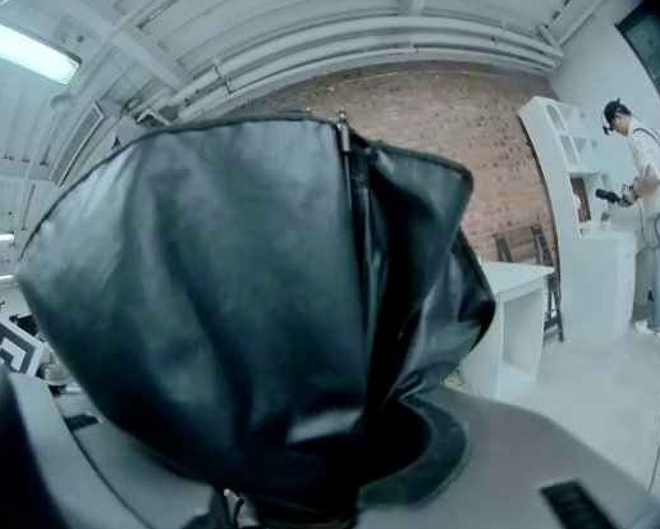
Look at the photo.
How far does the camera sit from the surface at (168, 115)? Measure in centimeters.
107.0 centimetres

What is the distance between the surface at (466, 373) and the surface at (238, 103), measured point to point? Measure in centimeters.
277.7 centimetres

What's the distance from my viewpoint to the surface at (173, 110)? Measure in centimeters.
106.5 centimetres

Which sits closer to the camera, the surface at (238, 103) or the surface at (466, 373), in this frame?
the surface at (466, 373)

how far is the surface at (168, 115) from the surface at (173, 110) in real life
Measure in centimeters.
6.3 centimetres

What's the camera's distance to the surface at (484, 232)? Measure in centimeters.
126.3 centimetres

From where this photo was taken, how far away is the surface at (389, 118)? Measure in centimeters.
126.1 centimetres

